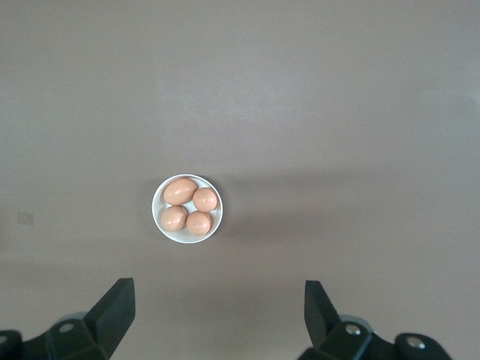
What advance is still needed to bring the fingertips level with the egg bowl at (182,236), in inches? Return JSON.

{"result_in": 13.1}

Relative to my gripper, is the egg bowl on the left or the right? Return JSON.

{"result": "left"}

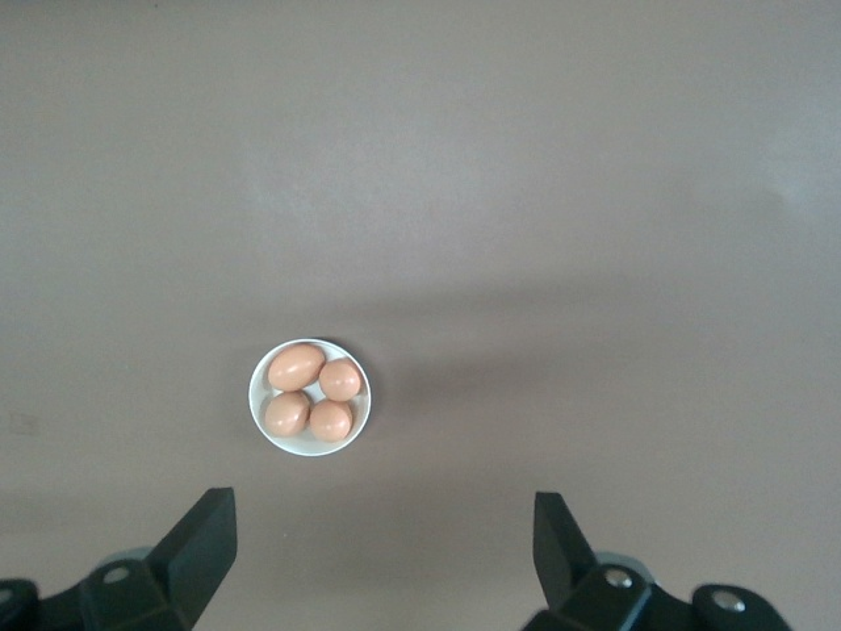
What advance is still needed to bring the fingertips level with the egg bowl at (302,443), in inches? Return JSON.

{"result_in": 13.4}

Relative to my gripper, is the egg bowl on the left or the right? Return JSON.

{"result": "left"}

